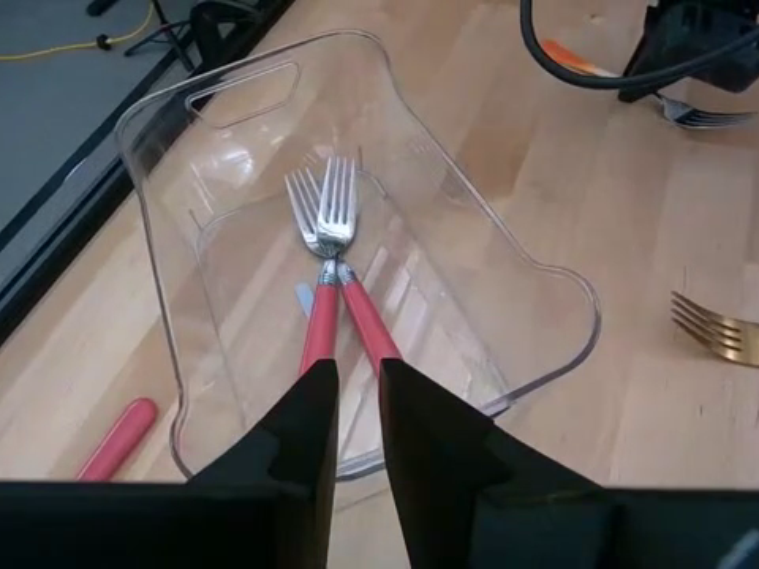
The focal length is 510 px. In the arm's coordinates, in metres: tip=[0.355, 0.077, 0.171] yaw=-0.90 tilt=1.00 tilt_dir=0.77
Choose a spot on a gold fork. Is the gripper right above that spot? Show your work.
Gold fork: at (751, 345)
Going straight down, the gripper lands at: (386, 542)
Gap right in the picture: about 0.201 m
Gap up in the picture: about 0.087 m
Picture right, in the arm's axes = (cos(yaw), sin(yaw)) = (cos(-0.90), sin(-0.90)) = (0.622, -0.783)
Picture up, in the arm's axes = (-sin(yaw), cos(yaw)) = (0.783, 0.622)
Move = gap right * picture right + gap up * picture up = 0.201 * (0.622, -0.783) + 0.087 * (0.783, 0.622) = (0.193, -0.103) m
Target = tip + move = (0.355, 0.077) + (0.193, -0.103) = (0.548, -0.026) m
Distance to move = sqrt(0.193^2 + (-0.103)^2) = 0.219 m
Lined up (within 0.02 m)? 0.219 >= 0.02, so no
